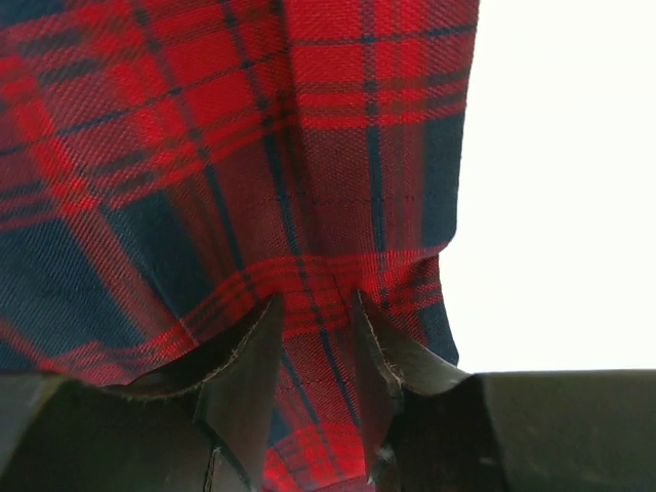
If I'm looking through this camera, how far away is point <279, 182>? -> 0.136 metres
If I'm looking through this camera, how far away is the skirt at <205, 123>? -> 0.123 metres
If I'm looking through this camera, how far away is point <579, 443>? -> 0.030 metres
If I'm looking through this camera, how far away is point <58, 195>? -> 0.120 metres
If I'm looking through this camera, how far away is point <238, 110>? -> 0.124 metres
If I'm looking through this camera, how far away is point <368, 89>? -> 0.114 metres
